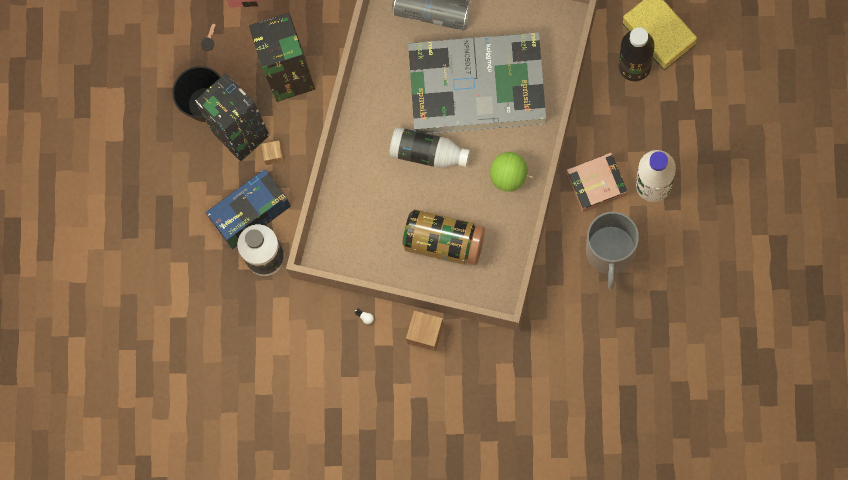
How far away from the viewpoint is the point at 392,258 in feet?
12.09

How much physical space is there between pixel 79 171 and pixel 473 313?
0.74 metres

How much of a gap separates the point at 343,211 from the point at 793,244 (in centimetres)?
76.7

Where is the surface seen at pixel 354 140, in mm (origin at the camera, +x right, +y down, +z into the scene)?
(-120, -172, 3735)

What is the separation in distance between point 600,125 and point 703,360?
17.41 inches

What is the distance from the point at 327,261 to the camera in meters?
3.69

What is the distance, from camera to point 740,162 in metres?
3.69

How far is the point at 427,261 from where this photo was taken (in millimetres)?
3682

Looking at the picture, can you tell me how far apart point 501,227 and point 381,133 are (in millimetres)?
266

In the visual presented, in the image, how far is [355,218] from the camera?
12.155 feet

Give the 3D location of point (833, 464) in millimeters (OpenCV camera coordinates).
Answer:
(677, 371, 3574)

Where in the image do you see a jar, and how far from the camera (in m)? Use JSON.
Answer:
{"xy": [443, 237], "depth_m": 3.615}

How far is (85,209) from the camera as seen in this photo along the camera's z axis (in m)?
3.74

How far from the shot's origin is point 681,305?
364.5cm

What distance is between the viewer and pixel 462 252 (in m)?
3.62
